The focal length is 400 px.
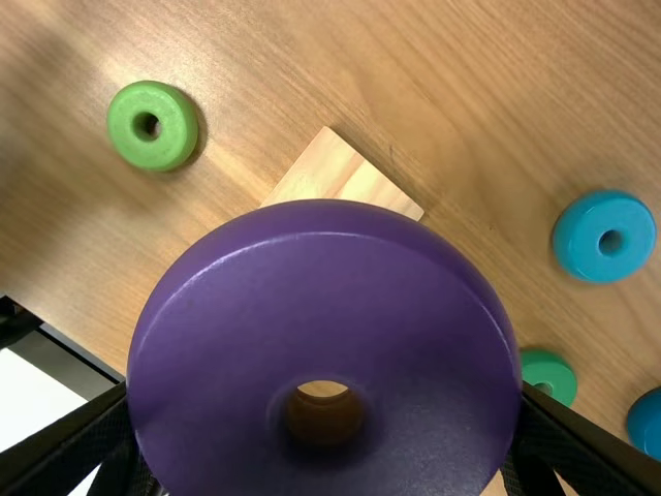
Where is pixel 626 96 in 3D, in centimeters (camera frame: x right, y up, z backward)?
(19.3, 9.8, -25.3)

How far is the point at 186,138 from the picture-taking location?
0.24m

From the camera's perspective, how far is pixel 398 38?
0.24 m

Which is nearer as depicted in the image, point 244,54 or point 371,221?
point 371,221

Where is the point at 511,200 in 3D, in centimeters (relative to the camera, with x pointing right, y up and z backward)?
(12.8, 3.3, -27.1)

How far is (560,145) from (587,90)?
36mm

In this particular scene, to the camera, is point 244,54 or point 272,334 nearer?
point 272,334

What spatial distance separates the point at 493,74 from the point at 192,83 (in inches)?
7.42

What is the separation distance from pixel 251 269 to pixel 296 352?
0.054 feet

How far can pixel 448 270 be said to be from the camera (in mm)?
66

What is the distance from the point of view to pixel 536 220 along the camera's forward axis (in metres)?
0.28

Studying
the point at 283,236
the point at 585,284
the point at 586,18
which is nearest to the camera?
the point at 283,236

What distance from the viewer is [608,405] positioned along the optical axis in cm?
31.7

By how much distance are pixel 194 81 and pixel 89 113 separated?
0.07m

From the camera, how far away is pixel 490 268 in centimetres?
28.4

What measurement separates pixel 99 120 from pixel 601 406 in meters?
0.43

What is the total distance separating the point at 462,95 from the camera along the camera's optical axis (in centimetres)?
25.3

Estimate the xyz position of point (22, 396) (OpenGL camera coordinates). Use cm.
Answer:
(-23.9, -11.6, -31.4)

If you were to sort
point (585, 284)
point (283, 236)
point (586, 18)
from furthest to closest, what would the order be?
point (585, 284)
point (586, 18)
point (283, 236)

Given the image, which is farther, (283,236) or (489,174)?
(489,174)

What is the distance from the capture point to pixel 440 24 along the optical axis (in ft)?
0.79

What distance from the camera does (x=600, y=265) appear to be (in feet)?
0.86

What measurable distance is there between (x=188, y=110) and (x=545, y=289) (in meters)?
0.27
